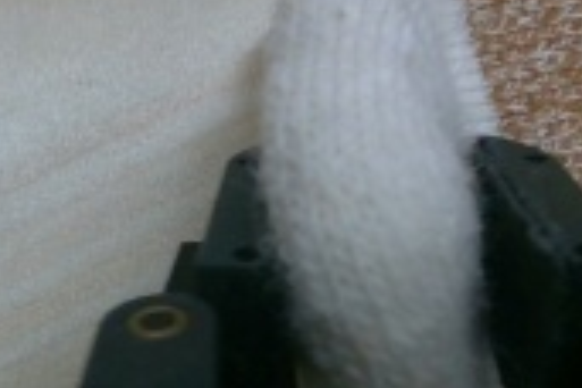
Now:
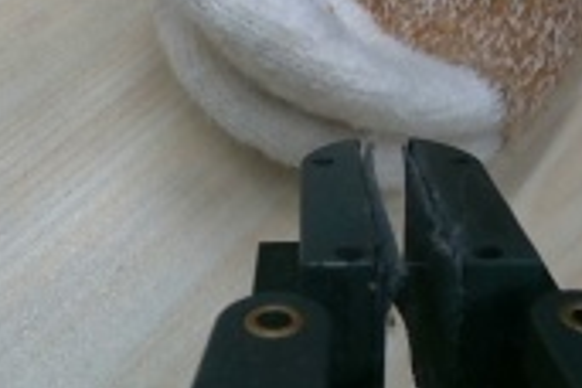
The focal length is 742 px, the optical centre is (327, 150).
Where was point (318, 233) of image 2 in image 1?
on the gripper
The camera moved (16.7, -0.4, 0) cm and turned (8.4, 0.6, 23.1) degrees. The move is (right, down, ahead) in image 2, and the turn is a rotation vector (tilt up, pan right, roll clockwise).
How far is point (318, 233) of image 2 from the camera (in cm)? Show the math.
Match in image 1: it moves with the camera, so can't triangulate
Depth ≈ 7.9 cm
